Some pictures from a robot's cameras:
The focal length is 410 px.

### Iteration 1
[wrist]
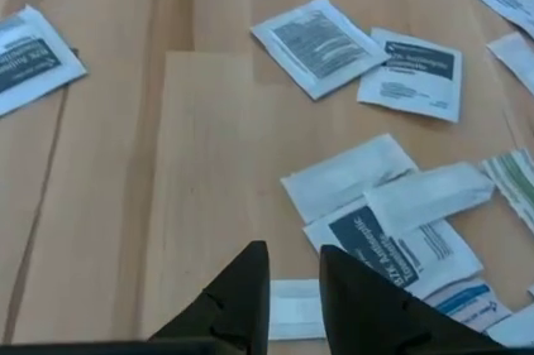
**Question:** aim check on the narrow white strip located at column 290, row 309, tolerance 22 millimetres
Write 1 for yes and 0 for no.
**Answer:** 0


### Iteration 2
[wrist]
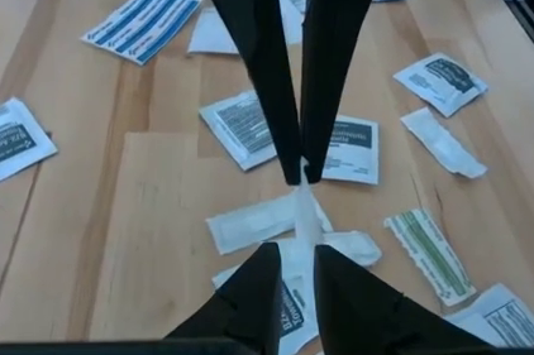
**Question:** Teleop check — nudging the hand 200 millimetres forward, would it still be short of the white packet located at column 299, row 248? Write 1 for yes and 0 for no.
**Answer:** 0


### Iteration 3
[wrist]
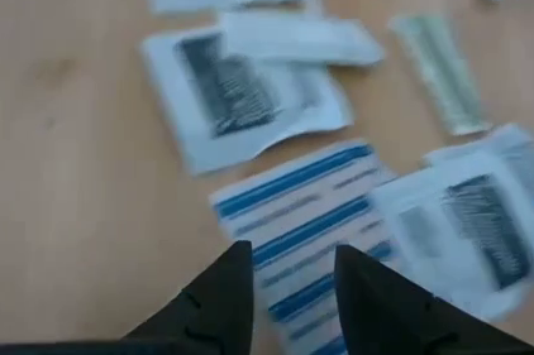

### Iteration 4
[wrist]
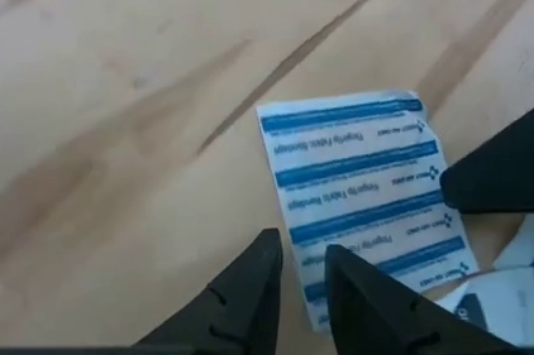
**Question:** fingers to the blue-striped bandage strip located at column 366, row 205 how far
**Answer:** 29 millimetres


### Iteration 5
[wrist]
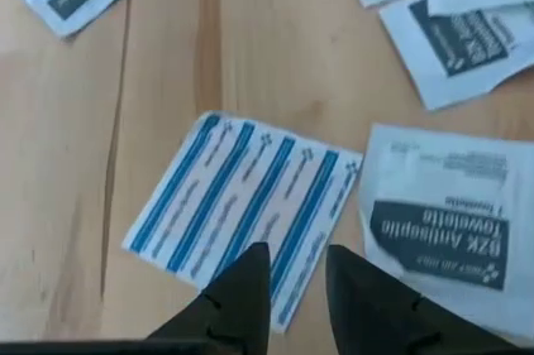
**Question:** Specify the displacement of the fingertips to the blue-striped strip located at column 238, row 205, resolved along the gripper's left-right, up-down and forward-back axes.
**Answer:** 18 millimetres left, 4 millimetres up and 29 millimetres forward

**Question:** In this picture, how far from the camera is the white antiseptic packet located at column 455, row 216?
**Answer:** 118 millimetres


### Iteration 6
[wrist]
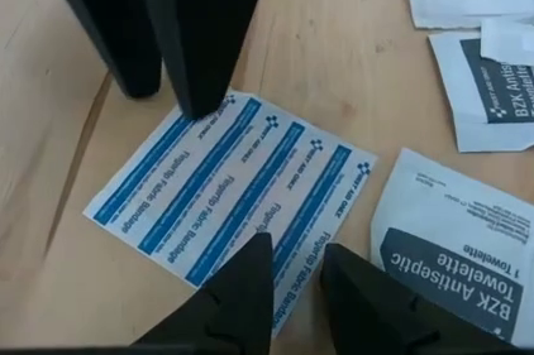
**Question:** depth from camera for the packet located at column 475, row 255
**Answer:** 113 millimetres

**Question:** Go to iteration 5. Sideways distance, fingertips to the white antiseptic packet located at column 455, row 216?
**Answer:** 45 millimetres right

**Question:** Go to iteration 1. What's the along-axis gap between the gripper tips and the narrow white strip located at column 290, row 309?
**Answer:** 31 millimetres

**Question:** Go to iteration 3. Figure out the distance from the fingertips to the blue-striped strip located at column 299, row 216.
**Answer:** 21 millimetres

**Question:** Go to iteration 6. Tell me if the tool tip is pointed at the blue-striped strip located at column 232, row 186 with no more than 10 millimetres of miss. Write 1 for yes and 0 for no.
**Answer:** 0

